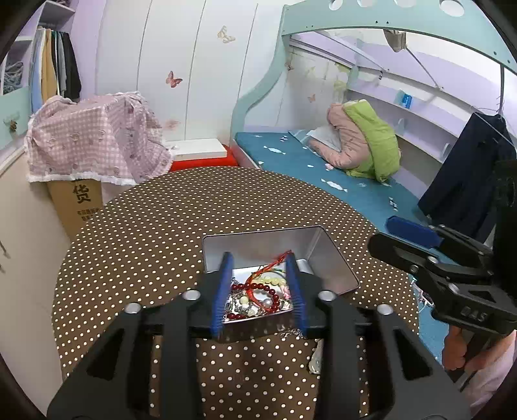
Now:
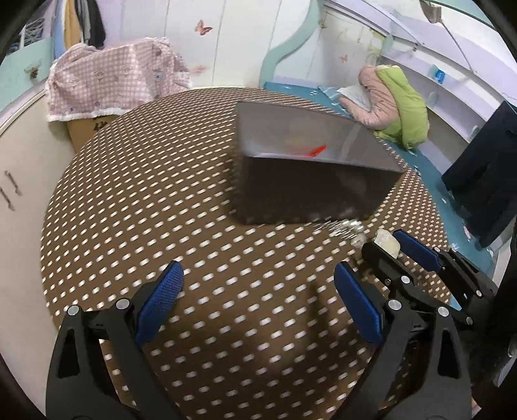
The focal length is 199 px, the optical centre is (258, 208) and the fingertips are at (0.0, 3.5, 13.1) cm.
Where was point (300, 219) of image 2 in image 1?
[268, 331]
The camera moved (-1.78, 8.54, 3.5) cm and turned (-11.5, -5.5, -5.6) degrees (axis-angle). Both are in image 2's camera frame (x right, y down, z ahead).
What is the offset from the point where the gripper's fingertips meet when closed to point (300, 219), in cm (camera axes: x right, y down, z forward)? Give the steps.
Match in image 1: (268, 331)
Lens distortion: too large to triangulate
Depth by eye ≈ 16.0 cm
Right of the camera = (x − centre x) × depth / focal length = (300 − 258) × 16.0 / 199 = 3.4 cm
Down from the camera = (y − centre y) × depth / focal length = (219 − 208) × 16.0 / 199 = 0.9 cm
From the fingertips = (right, down, depth) − fingertips = (3.4, 0.9, 16.0) − (0.0, 3.5, 13.1) = (3.4, -2.6, 2.9) cm
Is that point where the fingertips would close? no
